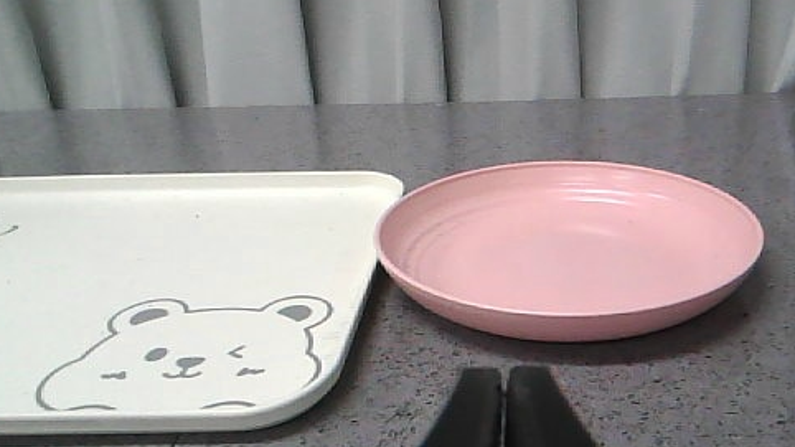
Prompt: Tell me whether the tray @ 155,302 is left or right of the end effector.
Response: Confirmed: left.

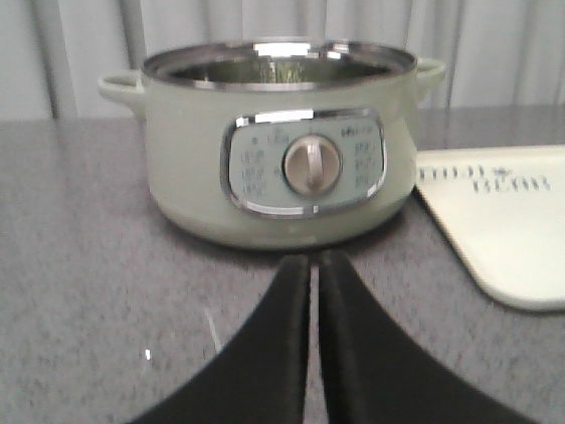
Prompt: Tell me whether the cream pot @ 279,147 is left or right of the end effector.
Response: Confirmed: left.

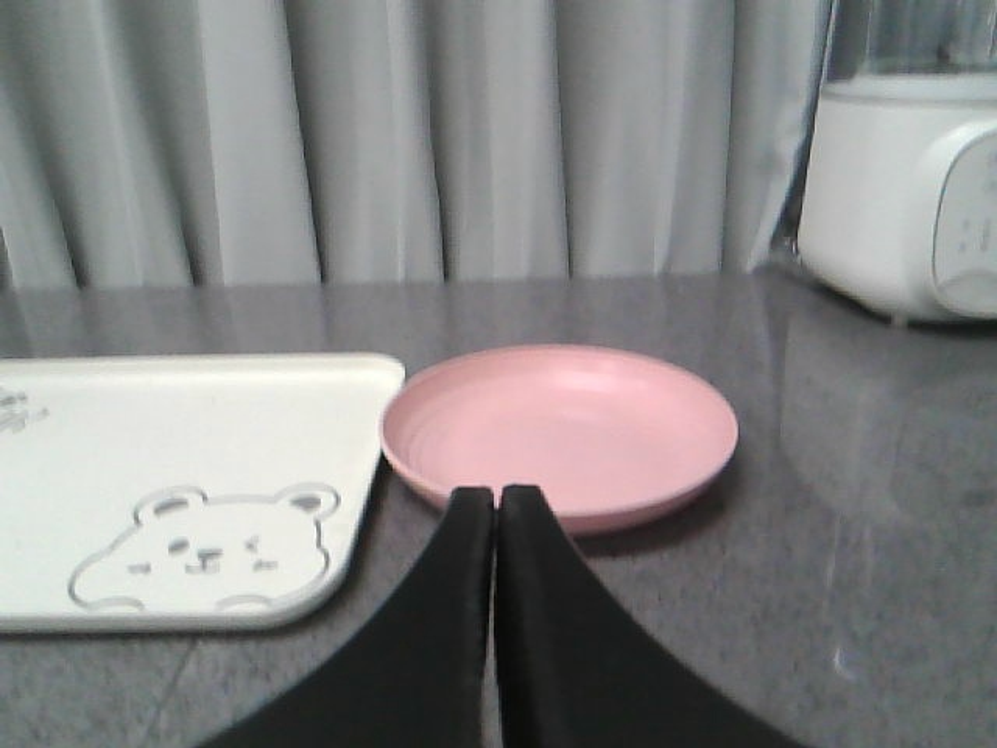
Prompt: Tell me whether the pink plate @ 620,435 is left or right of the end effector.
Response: Confirmed: right.

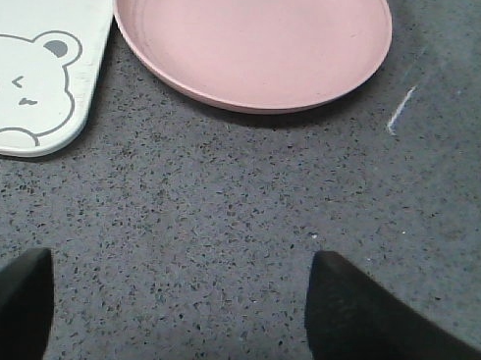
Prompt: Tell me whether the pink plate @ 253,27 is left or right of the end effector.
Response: Confirmed: right.

